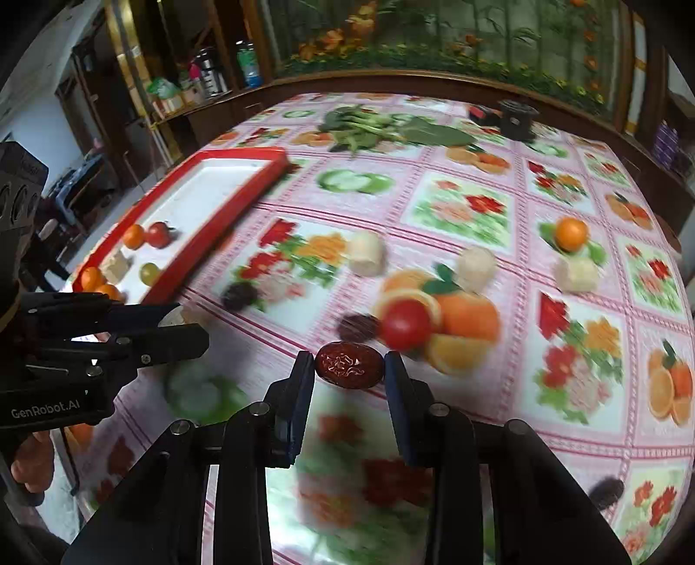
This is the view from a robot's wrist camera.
If the robot picked up the red-rimmed white tray seen at [211, 189], it would carry it to the small orange seen at [570, 230] by moving it to the right in the frame.
Toward the red-rimmed white tray seen at [211, 189], the red date seen at [348, 365] must move in the image in this vertical direction: up.
The answer for where the small orange seen at [570, 230] is vertically in the image relative to the red date seen at [348, 365] is up.
If the robot picked up the tomato seen at [406, 322], it would carry it to the red-rimmed white tray seen at [211, 189] by moving it to the left in the frame.
Carrying the small orange seen at [570, 230] to the red date seen at [348, 365] means a horizontal move to the left in the frame.
Pushing the red-rimmed white tray seen at [211, 189] to the tomato seen at [406, 322] moves it, in depth from the camera, closer
The depth of the red-rimmed white tray seen at [211, 189] relative to the small orange seen at [570, 230], from the camera's perspective: farther.
